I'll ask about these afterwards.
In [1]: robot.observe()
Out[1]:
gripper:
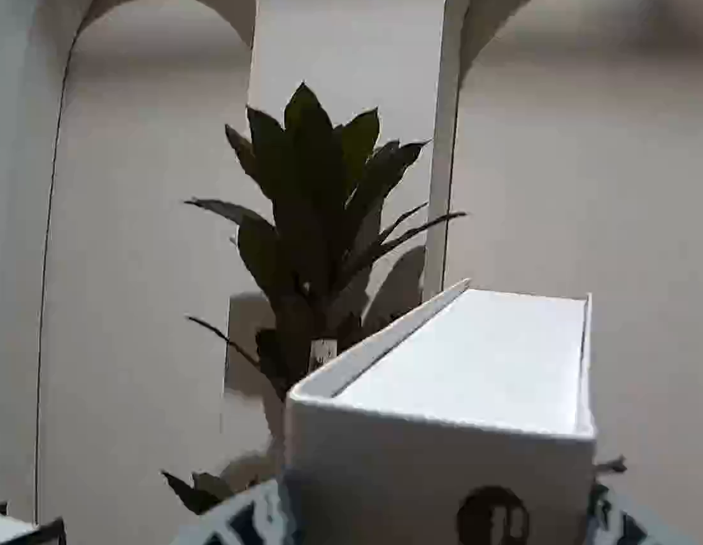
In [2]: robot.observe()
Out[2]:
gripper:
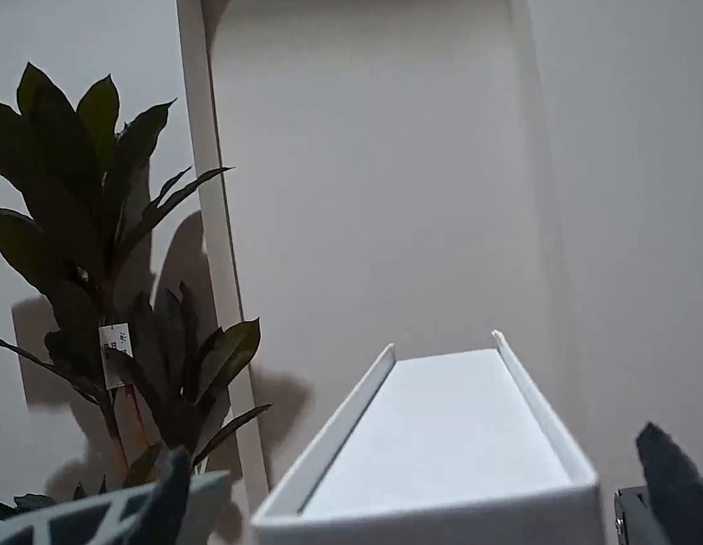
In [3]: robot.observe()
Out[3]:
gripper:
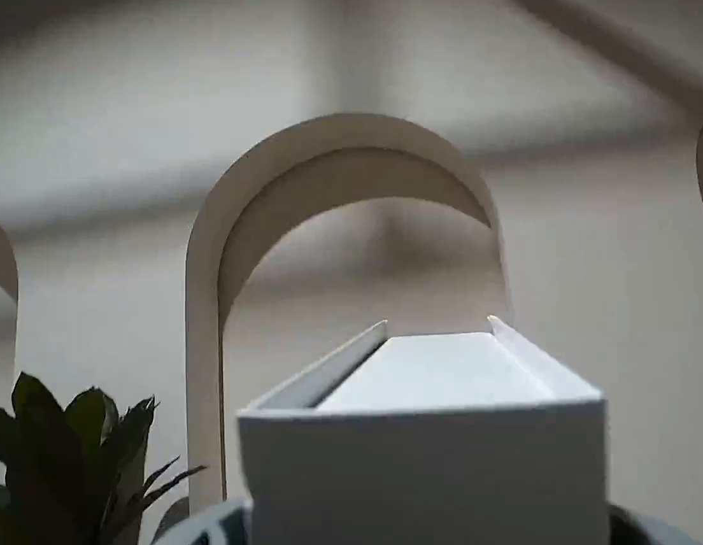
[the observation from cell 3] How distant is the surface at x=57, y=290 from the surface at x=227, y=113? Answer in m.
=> Straight line: 0.65 metres.
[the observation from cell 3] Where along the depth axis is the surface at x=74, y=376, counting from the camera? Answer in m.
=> 1.58 metres.
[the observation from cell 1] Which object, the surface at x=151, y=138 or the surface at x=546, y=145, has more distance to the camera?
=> The surface at x=151, y=138, it's more distant.
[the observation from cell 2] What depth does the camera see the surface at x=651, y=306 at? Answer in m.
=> 1.34 metres or so.
